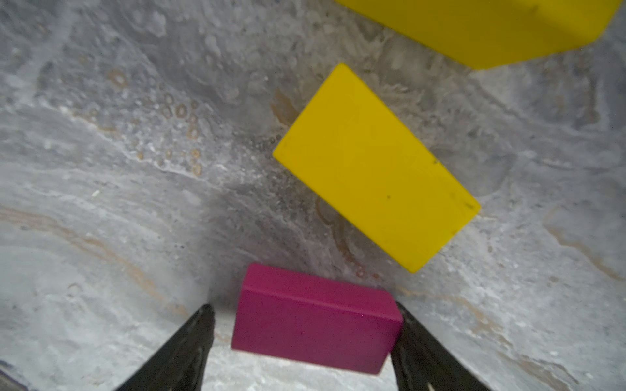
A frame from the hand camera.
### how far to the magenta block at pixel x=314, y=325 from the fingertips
1.4 centimeters

